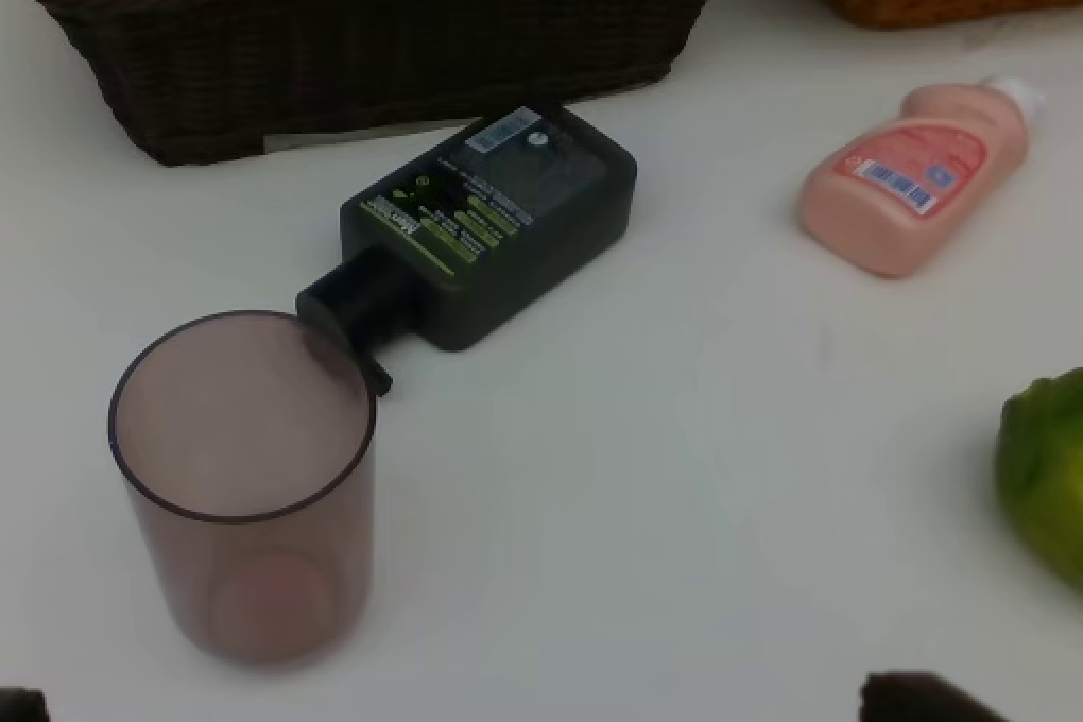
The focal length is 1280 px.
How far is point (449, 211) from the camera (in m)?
0.461
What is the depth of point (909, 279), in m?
0.498
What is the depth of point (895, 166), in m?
0.485
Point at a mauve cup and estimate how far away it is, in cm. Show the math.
Location: (245, 489)
Edge pixels: (234, 660), (247, 310)
Apparent span = sqrt((247 - 234)^2 + (660 - 310)^2) = 350 px
Actual span: about 10.5 cm
Distance = focal length * actual span / apparent span = 1280 * 10.5 / 350 = 38.4 cm
